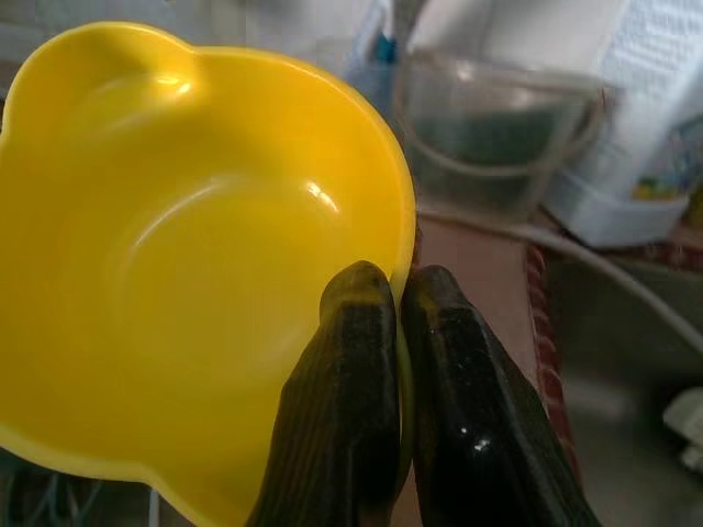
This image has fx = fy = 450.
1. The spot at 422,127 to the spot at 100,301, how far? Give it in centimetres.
approx 20.6 centimetres
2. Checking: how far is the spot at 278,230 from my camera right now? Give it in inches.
It's about 5.9 inches away.
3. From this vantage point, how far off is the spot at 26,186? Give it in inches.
5.2 inches.
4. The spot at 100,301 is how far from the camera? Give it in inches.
5.5 inches from the camera.
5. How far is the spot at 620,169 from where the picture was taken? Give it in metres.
0.272 metres, roughly.
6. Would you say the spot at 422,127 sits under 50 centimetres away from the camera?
Yes.
